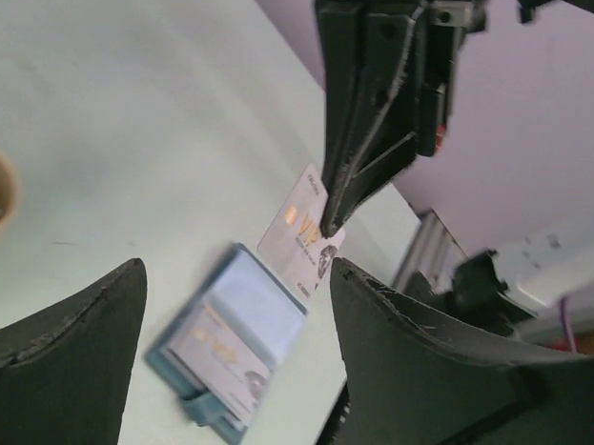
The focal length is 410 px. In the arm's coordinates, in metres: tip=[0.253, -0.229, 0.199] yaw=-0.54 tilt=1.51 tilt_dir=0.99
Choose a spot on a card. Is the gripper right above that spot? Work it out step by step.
Card: at (210, 349)
Going straight down, the gripper lands at: (70, 377)
Gap right in the image ≈ 0.102 m
Gap up in the image ≈ 0.036 m
Image right, in the arm's axes = (cos(yaw), sin(yaw)) = (cos(-0.54), sin(-0.54)) = (0.858, -0.514)
Image up, in the arm's axes = (-sin(yaw), cos(yaw)) = (0.514, 0.858)
Move = gap right × image right + gap up × image up = 0.102 × (0.858, -0.514) + 0.036 × (0.514, 0.858) = (0.106, -0.022) m
Target = tip + move = (0.253, -0.229) + (0.106, -0.022) = (0.359, -0.251) m
Length of the move = √(0.106² + (-0.022)²) = 0.108 m
Lined up (within 0.02 m)? 0.108 ≥ 0.02, so no
